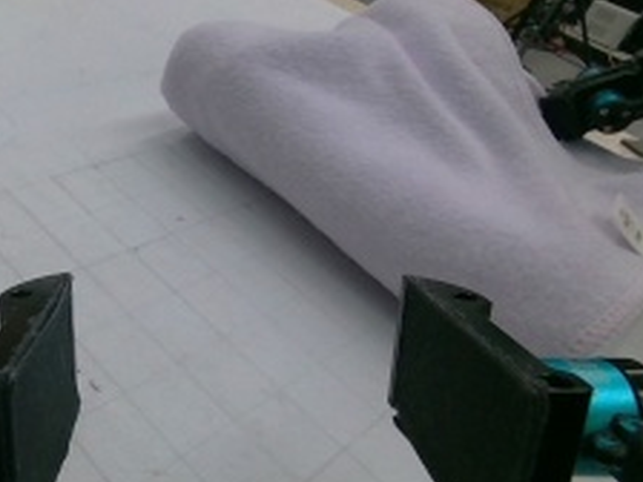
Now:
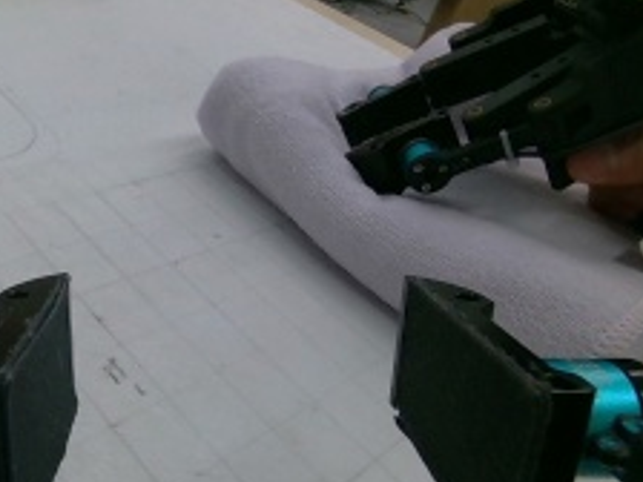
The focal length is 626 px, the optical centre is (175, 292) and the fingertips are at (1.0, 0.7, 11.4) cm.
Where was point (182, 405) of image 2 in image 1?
[139, 400]
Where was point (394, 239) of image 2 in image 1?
[374, 211]
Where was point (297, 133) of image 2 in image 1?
[265, 96]
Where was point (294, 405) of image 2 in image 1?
[258, 395]
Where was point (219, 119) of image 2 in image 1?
[182, 89]
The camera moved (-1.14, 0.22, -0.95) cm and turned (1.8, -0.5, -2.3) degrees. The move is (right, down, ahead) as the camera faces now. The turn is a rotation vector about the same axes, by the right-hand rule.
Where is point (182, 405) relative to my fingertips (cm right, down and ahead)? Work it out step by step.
Same point in image 1: (139, 400)
Lens distortion: small
Corrected for the turn = (139, 400) rotated by (-1.8, 0.5, 2.3) degrees = (140, 419)
Disparity in x = 140 - 182 = -42 px
Pixels from centre = 140 - 175 = -35 px
Depth = (focal length * move right - pixels from centre * move ahead) / disparity = (626 * (-1.14) - (-35) * (-0.95)) / (-42) = (-713.64 - 33.25) / (-42) = -746.89 / (-42) = 17.8 cm
Right of the camera = (x - centre x) * depth / focal length = (182 - 175) * 17.8 / 626 = 0.2 cm
Down from the camera = (y - centre y) * depth / focal length = (405 - 292) * 17.8 / 626 = 3.2 cm
Offset = (right, down, depth) - fingertips = (0.2, 3.2, 17.8) - (1.0, 0.7, 11.4) = (-0.8, 2.5, 6.4) cm
If I closed now, would that point be between the fingertips? no
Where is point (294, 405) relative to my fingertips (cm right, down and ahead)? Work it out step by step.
Same point in image 1: (258, 395)
Lens distortion: small
Corrected for the turn = (258, 395) rotated by (-1.8, 0.5, 2.3) degrees = (259, 419)
Disparity in x = 259 - 294 = -35 px
Pixels from centre = 259 - 175 = 84 px
Depth = (focal length * move right - pixels from centre * move ahead) / disparity = (626 * (-1.14) - 84 * (-0.95)) / (-35) = (-713.64 - (-79.8)) / (-35) = -633.84 / (-35) = 18.1 cm
Right of the camera = (x - centre x) * depth / focal length = (294 - 175) * 18.1 / 626 = 3.4 cm
Down from the camera = (y - centre y) * depth / focal length = (405 - 292) * 18.1 / 626 = 3.3 cm
Offset = (right, down, depth) - fingertips = (3.4, 3.3, 18.1) - (1.0, 0.7, 11.4) = (2.4, 2.6, 6.7) cm
If I closed now, would that point be between the fingertips? no
